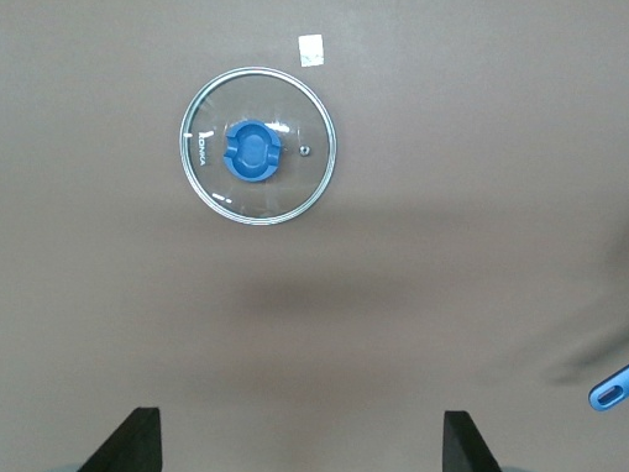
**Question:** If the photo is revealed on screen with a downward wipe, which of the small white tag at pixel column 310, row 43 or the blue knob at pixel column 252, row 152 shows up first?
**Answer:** the small white tag

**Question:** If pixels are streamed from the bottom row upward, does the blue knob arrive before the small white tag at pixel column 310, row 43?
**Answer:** yes

